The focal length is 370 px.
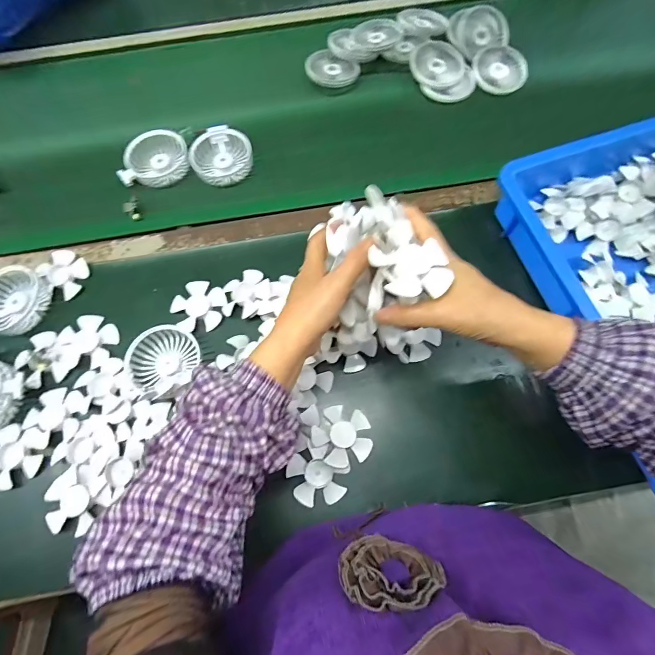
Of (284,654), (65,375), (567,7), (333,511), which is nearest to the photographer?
(284,654)

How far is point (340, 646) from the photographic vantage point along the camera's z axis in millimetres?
225

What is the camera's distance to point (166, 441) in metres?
0.284

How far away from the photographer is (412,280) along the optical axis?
304 mm

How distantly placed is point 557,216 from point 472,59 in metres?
0.339

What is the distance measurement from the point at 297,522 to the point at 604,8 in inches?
42.56

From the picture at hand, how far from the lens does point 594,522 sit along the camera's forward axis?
0.733 m

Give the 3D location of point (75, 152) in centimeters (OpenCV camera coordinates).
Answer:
(-44.1, -30.6, 65.5)

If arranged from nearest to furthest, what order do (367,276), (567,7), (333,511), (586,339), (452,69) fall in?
(586,339) < (367,276) < (333,511) < (452,69) < (567,7)

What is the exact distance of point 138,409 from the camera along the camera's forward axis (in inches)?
18.13

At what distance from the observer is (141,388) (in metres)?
0.467

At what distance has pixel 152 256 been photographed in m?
0.535

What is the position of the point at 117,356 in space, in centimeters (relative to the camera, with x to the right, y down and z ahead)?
(-27.3, 3.8, 48.5)

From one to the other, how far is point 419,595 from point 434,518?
0.132 meters

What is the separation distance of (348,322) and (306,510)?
219mm

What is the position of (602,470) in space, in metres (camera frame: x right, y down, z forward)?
(0.325, 0.169, 0.442)

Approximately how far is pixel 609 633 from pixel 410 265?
263 mm

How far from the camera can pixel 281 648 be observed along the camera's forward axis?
22.9 cm

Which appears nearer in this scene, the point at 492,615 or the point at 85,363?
the point at 492,615

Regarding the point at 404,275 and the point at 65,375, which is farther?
the point at 65,375

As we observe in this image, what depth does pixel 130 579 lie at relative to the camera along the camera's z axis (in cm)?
24.8

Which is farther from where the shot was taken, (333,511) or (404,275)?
(333,511)

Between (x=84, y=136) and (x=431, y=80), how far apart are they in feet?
2.009
